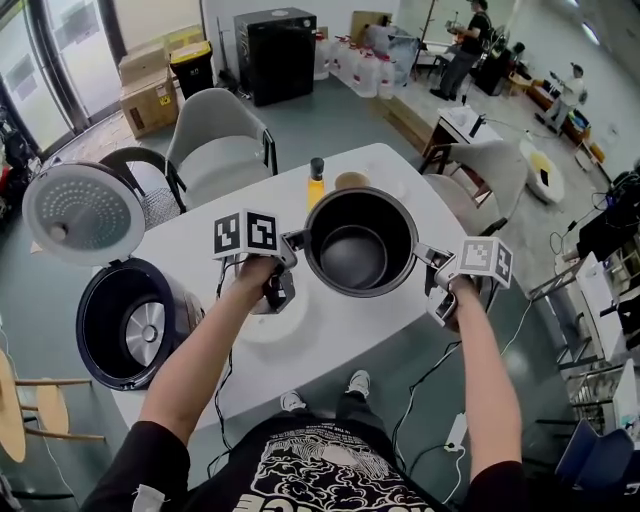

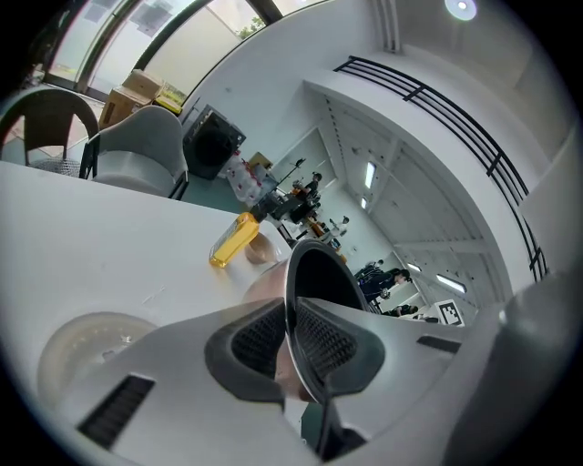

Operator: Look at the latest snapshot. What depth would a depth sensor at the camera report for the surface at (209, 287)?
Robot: 0.30 m.
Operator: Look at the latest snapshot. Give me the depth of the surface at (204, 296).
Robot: 0.27 m.
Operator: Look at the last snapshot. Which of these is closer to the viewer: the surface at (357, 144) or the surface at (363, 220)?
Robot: The surface at (357, 144).
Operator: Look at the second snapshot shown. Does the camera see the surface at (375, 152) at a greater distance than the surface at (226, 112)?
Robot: Yes.
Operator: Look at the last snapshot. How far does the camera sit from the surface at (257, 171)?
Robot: 3.22 m.
